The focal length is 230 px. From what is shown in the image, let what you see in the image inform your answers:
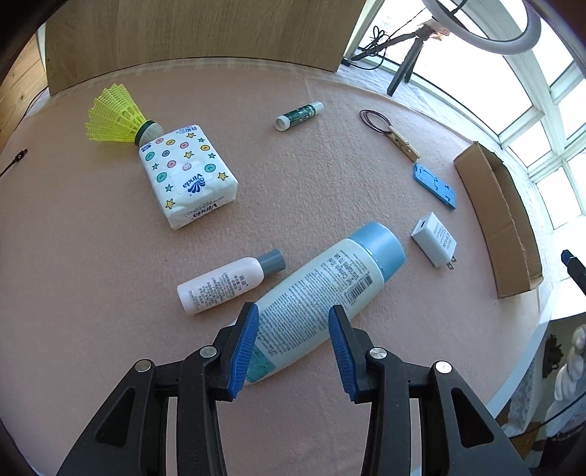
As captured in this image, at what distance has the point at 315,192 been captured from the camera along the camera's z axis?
191 millimetres

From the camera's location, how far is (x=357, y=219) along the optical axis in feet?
0.639

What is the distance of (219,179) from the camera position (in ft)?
0.459

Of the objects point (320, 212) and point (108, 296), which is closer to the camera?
point (108, 296)

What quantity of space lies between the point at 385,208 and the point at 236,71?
0.270 meters

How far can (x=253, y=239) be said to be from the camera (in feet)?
0.532

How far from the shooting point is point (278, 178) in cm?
18.6

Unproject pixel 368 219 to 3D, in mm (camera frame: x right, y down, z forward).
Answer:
(68, -27, 198)

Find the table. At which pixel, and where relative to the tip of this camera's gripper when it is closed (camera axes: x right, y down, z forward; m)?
(109, 256), offset (-0.136, -0.030, -0.005)

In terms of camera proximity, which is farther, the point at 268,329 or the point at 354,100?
the point at 354,100

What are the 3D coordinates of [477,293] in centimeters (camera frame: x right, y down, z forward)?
(24.0, 5.8, 21.9)

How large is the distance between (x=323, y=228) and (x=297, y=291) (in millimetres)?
72

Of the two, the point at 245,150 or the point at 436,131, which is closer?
the point at 245,150

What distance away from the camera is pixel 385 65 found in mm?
384

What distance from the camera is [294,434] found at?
12.1 cm

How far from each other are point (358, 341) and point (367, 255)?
0.067 metres

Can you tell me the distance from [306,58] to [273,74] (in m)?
0.085

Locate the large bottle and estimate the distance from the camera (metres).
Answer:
(322, 293), 0.126 metres

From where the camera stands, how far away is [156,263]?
13.6cm
